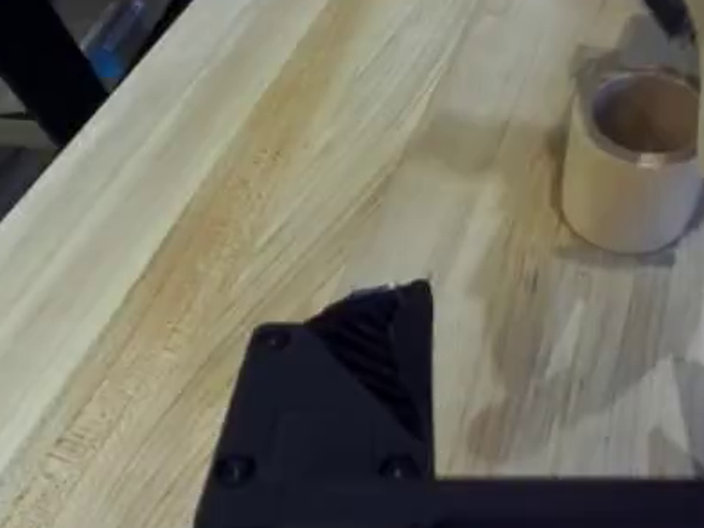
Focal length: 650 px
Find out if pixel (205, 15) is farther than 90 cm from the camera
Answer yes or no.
No.
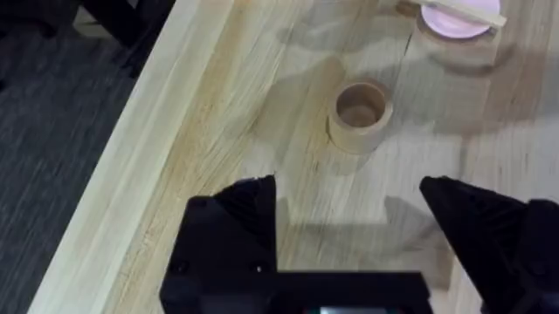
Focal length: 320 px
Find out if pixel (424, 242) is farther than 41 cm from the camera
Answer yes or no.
No.
